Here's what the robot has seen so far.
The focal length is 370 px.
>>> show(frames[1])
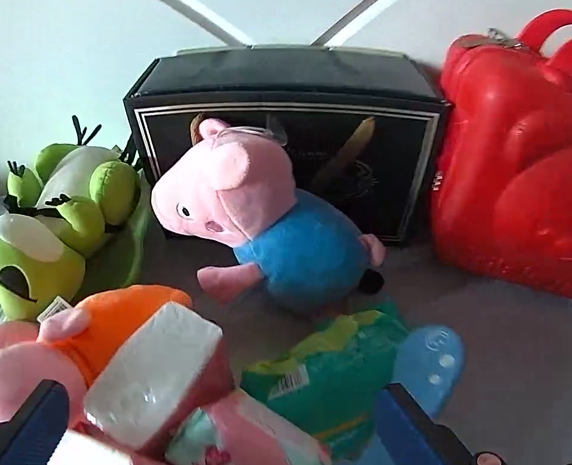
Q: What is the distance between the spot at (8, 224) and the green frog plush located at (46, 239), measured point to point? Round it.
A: 2 inches
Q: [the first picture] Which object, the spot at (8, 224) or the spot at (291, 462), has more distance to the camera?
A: the spot at (8, 224)
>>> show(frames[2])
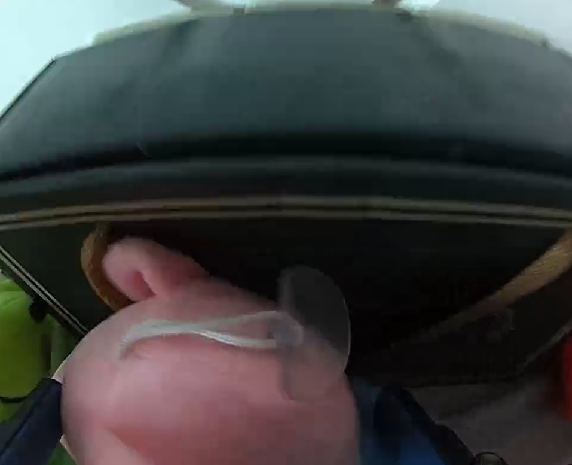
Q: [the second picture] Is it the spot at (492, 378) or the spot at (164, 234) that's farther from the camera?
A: the spot at (492, 378)
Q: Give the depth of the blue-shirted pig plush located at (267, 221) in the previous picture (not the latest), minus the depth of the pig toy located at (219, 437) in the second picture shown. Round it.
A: 8 inches
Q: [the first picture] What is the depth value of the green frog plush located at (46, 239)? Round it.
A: 11 inches
